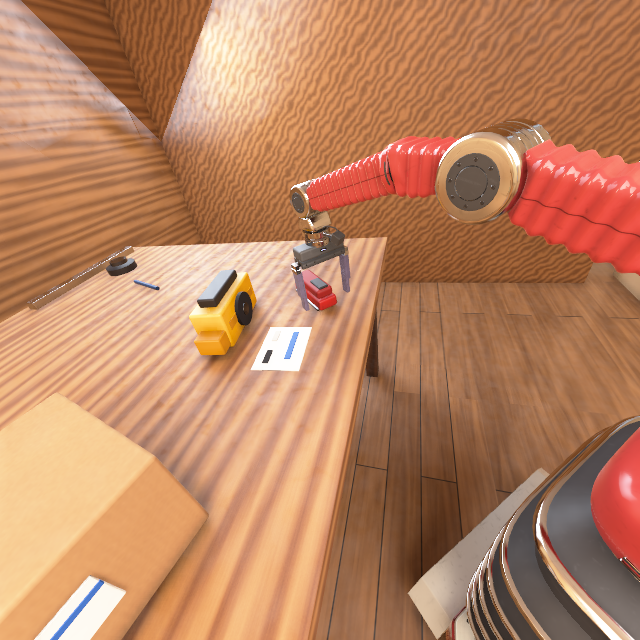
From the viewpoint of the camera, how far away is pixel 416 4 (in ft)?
4.58

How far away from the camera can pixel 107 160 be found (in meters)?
1.75

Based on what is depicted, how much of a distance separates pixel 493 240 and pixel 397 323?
852mm

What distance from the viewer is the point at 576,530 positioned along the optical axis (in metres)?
0.43

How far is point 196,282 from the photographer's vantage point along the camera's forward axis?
112.4 centimetres

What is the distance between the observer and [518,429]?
125.1 centimetres

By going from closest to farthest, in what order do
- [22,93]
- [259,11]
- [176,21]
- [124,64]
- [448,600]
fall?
[448,600] < [22,93] < [259,11] < [176,21] < [124,64]

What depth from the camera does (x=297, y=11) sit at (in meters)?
1.51

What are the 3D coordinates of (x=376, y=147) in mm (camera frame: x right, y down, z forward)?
(346, -1057, 1797)

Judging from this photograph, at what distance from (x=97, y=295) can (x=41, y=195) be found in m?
0.77

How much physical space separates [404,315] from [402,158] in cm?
163.1

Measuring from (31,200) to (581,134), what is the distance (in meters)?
2.78

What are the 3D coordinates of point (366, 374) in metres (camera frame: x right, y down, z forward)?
(0.256, 0.301, 1.617)

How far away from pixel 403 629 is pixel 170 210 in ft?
8.51

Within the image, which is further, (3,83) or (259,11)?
(259,11)

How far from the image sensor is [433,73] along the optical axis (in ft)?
5.02

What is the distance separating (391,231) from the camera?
208.9 centimetres

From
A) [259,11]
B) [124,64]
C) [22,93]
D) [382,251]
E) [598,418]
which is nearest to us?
[382,251]

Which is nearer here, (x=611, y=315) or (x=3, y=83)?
(x=3, y=83)

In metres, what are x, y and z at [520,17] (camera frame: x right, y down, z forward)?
(0.917, -1.383, 1.340)

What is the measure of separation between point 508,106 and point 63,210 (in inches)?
94.28

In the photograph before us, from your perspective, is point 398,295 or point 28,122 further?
point 398,295

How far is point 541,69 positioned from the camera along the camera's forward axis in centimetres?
142.3
